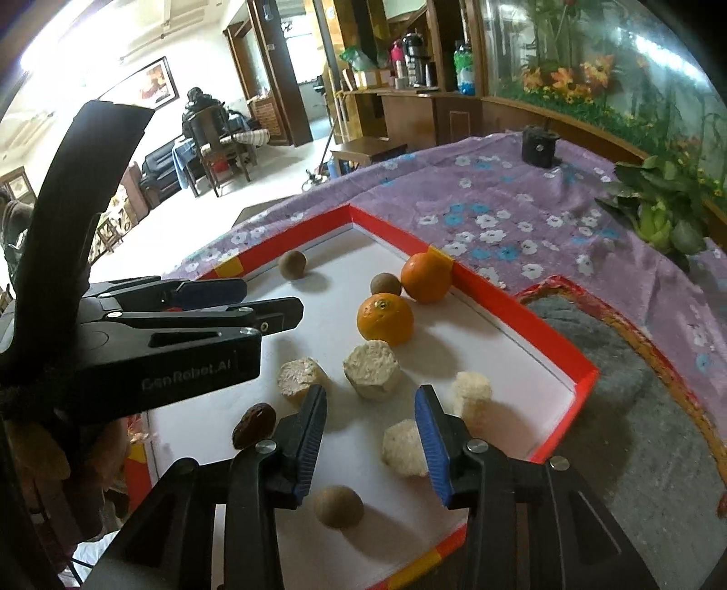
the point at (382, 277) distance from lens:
18.9 centimetres
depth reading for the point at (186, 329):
8.6 centimetres
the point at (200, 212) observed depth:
231.0 centimetres
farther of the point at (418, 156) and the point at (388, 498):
the point at (418, 156)
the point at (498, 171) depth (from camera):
33.2 centimetres
